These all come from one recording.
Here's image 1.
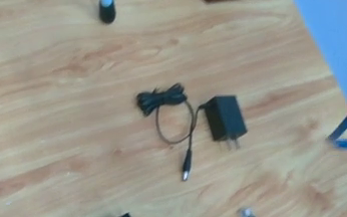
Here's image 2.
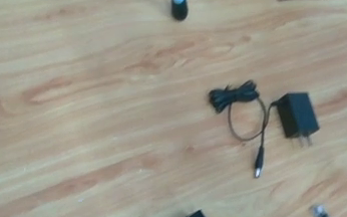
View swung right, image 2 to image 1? yes
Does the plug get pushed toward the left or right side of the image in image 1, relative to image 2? left
